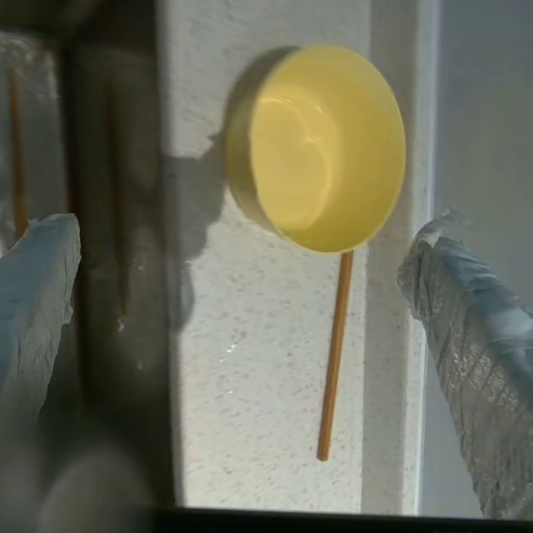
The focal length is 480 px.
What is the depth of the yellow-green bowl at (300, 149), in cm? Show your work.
Actual span ≈ 11.8 cm
Endpoints: (224, 149), (406, 149)
Apparent span = 406 − 224 = 182 px
Depth = focal length × actual span ÷ apparent span = 480 × 11.8 ÷ 182 = 31.1 cm
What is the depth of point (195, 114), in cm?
28.9
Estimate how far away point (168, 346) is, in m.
0.31
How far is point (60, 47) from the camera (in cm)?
44.7
